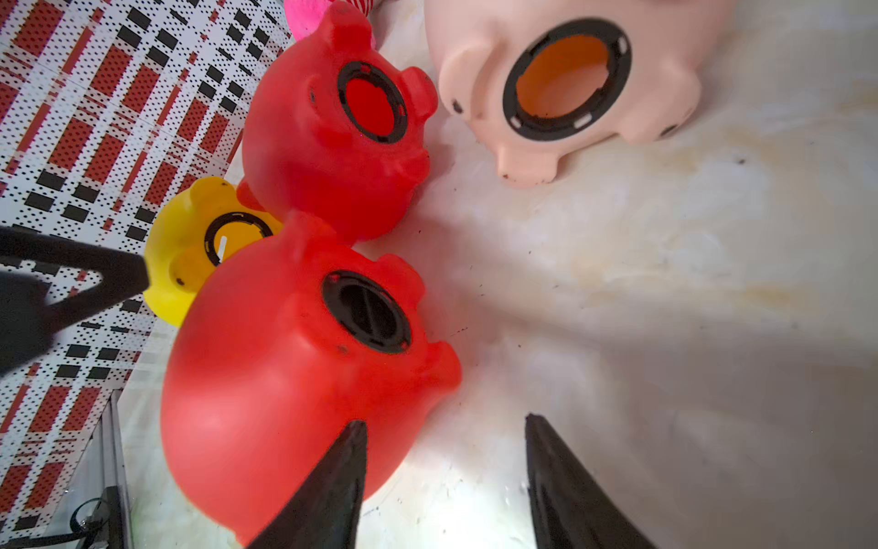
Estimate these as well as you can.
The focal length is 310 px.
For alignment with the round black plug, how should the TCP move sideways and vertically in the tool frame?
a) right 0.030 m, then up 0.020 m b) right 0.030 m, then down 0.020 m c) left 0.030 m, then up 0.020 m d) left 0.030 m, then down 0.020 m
c
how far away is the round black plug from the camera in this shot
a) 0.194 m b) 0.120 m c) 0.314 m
b
